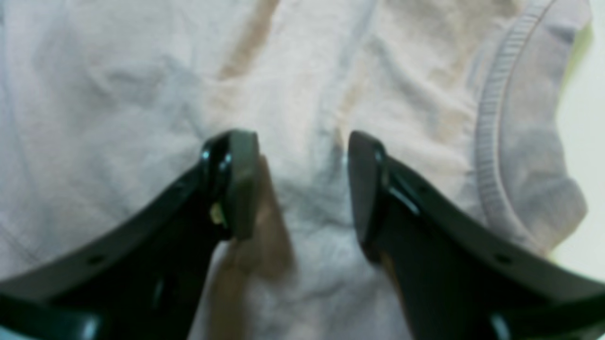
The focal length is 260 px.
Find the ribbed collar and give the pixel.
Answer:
[491, 142]

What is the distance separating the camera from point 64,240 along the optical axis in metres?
0.138

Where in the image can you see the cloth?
(118, 95)
